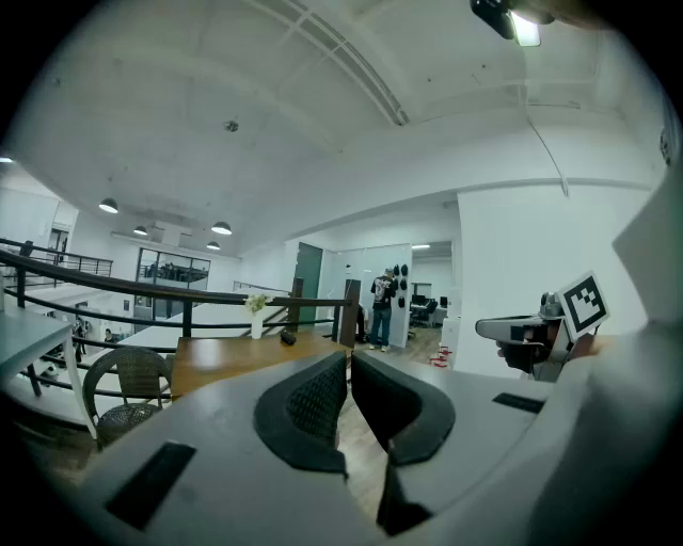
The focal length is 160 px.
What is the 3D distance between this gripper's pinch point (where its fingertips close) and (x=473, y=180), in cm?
178.9

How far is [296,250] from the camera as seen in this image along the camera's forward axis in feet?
13.371

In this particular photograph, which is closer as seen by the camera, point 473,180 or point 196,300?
point 196,300

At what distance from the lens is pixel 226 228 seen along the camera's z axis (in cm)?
337.2

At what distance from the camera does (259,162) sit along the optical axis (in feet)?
8.824

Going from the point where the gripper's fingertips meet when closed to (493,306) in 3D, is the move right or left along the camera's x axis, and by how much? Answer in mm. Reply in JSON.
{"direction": "right", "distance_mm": 1199}

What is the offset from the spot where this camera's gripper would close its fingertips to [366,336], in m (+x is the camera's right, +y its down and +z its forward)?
(0.462, 1.341, 3.278)

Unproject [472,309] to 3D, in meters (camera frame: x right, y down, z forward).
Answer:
(1.070, 0.311, 1.141)

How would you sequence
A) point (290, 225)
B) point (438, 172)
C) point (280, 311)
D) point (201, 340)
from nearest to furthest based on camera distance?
point (201, 340) < point (438, 172) < point (280, 311) < point (290, 225)

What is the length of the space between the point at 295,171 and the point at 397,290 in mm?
3444

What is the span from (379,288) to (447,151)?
2444mm

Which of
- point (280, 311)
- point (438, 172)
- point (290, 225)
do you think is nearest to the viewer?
point (438, 172)

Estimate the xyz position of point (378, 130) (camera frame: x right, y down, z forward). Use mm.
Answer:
(493, -2126, 1920)

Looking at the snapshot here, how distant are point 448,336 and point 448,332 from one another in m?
0.064

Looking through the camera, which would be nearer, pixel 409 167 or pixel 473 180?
pixel 473 180

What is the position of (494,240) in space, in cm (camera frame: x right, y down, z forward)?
(126.2, -27.6, 106.4)

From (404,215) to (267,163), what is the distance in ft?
10.700

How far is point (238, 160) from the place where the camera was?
8.319ft

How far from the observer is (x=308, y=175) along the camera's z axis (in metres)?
2.958

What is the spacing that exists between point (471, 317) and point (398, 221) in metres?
3.070

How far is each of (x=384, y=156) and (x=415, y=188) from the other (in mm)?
754

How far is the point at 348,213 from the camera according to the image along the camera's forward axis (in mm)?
2113

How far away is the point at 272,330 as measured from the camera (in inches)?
101.07

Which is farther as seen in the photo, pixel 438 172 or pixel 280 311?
pixel 280 311

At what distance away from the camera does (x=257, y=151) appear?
2415mm

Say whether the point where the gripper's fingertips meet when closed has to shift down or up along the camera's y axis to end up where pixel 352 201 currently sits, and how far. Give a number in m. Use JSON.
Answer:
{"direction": "up", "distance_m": 1.039}

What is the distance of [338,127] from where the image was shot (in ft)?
6.676
